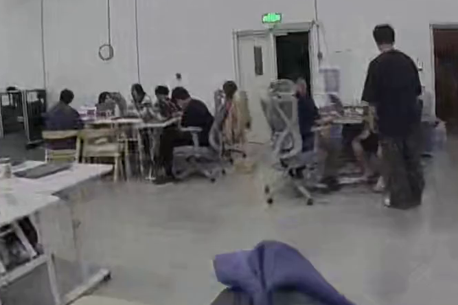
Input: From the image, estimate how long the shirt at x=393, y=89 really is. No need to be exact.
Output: 0.8 metres.
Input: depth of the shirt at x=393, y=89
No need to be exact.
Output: Maybe 3.2 metres.
